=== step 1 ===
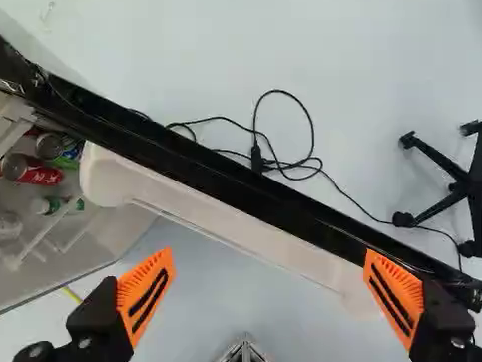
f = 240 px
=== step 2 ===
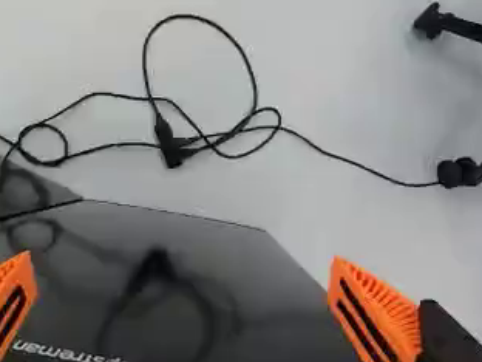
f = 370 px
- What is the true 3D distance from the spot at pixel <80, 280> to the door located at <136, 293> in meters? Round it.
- Around 0.05 meters, point to point.
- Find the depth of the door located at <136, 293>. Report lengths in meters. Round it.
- I'd estimate 0.31 meters.
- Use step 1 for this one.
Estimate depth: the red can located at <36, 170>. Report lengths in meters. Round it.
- Maybe 0.54 meters.
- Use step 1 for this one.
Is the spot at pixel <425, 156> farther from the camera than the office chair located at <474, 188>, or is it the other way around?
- It's the spot at pixel <425, 156>.
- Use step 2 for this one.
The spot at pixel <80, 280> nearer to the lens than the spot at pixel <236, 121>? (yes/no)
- Yes
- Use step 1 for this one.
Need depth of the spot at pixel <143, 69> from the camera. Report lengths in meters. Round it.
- About 1.09 meters.
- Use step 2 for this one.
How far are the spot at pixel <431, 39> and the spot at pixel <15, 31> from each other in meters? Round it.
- approx 1.07 meters
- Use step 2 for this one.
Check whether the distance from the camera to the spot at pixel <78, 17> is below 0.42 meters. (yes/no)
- No
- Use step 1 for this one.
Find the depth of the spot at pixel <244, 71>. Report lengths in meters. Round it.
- The spot at pixel <244, 71> sits about 1.09 meters away.
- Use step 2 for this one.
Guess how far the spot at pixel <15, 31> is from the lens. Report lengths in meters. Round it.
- I'd say 0.90 meters.
